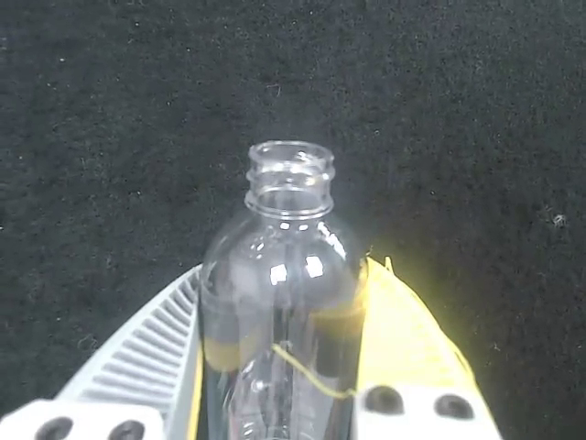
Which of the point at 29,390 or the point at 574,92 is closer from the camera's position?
the point at 29,390

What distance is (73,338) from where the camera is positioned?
18.3 centimetres

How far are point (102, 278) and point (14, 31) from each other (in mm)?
118

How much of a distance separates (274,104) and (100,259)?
0.360ft

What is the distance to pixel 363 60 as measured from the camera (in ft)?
0.736

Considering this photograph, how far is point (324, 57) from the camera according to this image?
219mm

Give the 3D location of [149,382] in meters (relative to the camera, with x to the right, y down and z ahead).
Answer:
(-0.029, 0.036, 0.090)

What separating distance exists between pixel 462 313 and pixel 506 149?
0.310 ft

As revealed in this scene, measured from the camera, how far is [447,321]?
0.220 metres

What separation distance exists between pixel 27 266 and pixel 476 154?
23.0 centimetres

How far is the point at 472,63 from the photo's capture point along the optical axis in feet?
0.784

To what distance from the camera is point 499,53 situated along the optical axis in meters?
0.243

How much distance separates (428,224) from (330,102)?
8.3 centimetres

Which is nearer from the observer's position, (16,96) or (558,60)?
(16,96)

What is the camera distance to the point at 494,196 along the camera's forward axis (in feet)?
0.771

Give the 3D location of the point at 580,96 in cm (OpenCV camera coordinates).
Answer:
(17.9, -7.1, 25.0)

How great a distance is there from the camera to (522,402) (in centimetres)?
22.6

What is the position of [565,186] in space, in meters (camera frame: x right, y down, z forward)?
(0.167, -0.017, 0.247)

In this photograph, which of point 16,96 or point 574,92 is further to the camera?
point 574,92

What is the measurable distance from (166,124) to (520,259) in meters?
0.203

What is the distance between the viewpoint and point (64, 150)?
0.185 meters
